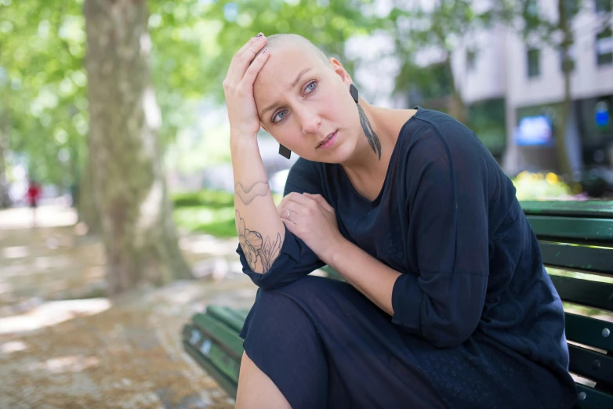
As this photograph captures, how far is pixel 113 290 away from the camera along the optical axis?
23.1 ft

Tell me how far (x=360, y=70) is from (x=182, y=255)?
1702 centimetres

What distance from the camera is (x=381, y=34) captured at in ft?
61.0

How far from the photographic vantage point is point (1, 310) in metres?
6.68

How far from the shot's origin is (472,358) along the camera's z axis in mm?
1765

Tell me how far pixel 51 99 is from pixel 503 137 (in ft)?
73.3

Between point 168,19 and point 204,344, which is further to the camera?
point 168,19

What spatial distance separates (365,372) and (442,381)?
0.23 m

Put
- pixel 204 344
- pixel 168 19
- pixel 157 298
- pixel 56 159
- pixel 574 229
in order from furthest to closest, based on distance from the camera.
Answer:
pixel 56 159
pixel 168 19
pixel 157 298
pixel 204 344
pixel 574 229

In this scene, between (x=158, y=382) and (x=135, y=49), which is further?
(x=135, y=49)

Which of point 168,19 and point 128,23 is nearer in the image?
point 128,23

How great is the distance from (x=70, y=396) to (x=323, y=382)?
2.39m

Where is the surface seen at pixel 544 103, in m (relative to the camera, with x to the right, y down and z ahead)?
(11.59, -4.94, 28.84)

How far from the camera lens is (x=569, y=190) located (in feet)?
35.9

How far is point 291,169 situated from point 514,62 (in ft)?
98.7

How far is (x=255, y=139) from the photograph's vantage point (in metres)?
2.17

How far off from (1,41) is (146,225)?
37.8 ft

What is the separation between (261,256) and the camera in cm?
204

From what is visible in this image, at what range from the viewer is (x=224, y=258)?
10594 mm

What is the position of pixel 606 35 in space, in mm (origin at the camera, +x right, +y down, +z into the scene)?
(7499, -4225, 14812)

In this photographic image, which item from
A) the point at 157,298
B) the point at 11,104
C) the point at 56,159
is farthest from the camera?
the point at 56,159

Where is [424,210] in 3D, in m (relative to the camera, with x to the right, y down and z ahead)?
(0.34, 0.02, 1.73)

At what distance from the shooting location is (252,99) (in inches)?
82.7
